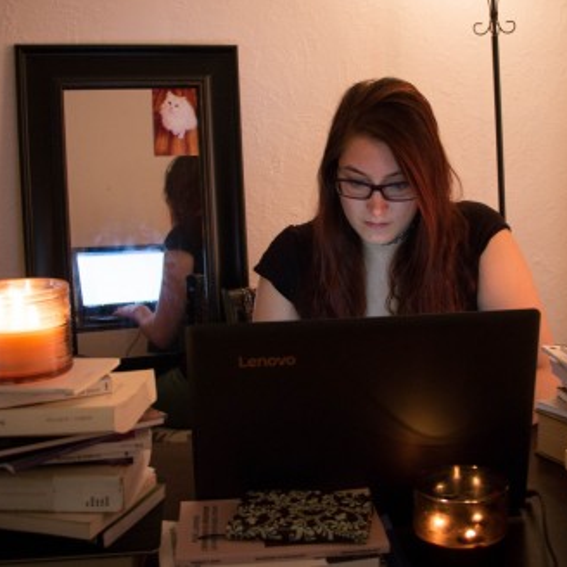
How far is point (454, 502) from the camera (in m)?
0.942
